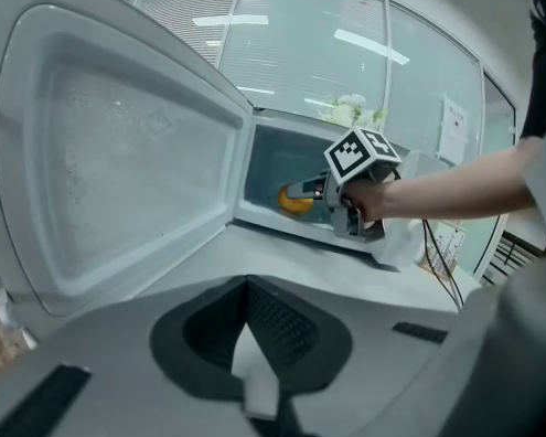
1. Judging from the image, how far is the surface at <332, 237> from the surface at <210, 158>?
29.6cm
2. how far is it the surface at <215, 260> to the surface at <201, 158>
15.2cm
3. whether the surface at <332, 237> is farther from the viewer than the surface at <215, 260>
(Y/N)
Y
4. what is distance of the surface at <363, 290> to the camera
26.9cm
5. What's the camera's distance to the surface at <335, 190>?
24.3cm
6. The surface at <210, 158> and the surface at <248, 310>: which is further from the camera?
the surface at <210, 158>
7. Tell me the distance from the viewpoint to the surface at <201, 158>.
18.9cm
8. Estimate the distance that separates the surface at <363, 290> and the surface at <248, 310>.
24.3cm
